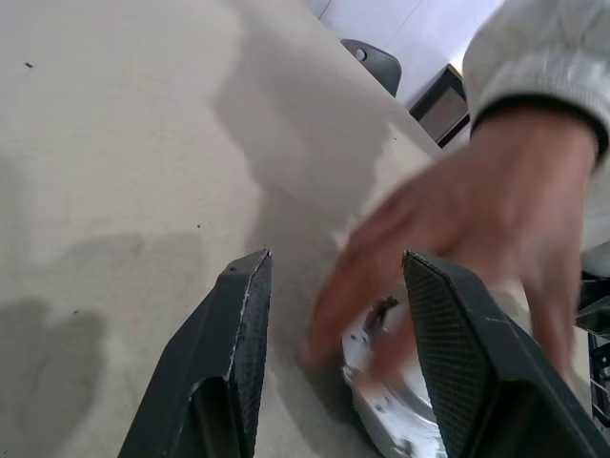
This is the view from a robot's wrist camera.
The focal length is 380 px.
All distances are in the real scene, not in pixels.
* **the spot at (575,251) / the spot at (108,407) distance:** 20cm
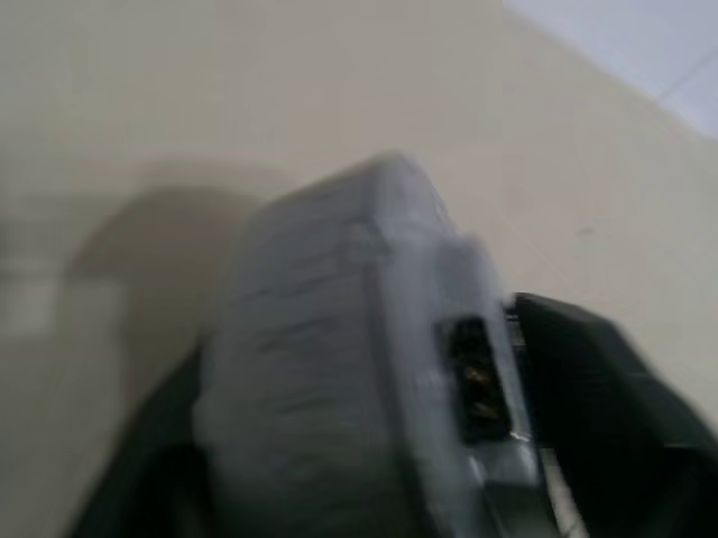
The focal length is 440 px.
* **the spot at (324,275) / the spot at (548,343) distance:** 4cm
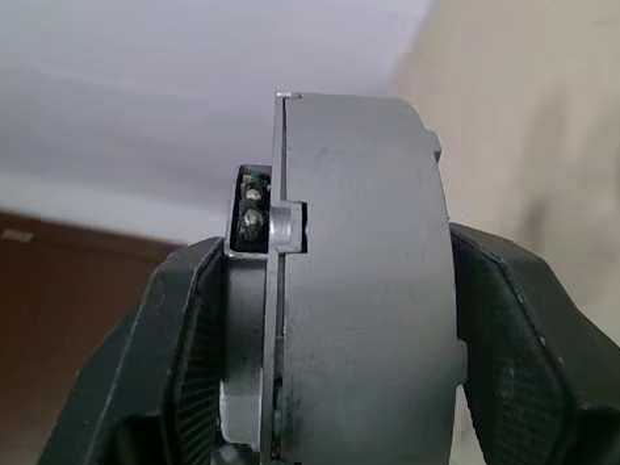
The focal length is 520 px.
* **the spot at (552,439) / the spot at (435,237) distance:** 3cm
